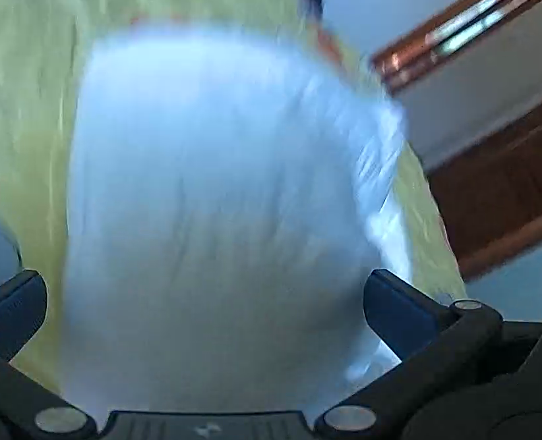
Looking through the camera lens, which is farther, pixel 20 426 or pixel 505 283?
pixel 505 283

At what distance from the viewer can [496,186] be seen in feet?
7.149

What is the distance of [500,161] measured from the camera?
7.554 ft

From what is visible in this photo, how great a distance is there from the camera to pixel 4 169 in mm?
169

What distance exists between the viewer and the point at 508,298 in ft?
4.120

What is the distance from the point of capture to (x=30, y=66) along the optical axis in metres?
0.200

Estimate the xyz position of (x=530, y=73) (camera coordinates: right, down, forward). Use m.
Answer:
(2.205, -1.131, 3.583)

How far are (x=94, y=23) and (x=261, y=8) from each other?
1.003 ft

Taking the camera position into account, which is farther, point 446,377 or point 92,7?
point 92,7

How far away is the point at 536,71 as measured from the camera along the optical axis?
3.559 metres

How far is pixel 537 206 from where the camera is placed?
185.8cm

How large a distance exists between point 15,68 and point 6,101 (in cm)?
2.1

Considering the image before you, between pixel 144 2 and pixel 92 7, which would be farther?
pixel 144 2

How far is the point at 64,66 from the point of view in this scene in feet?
0.723

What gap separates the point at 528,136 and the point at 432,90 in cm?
173.2

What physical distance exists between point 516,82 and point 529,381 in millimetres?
4267

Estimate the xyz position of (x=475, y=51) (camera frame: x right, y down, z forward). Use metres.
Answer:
(1.702, -1.306, 3.602)

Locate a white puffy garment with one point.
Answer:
[219, 193]
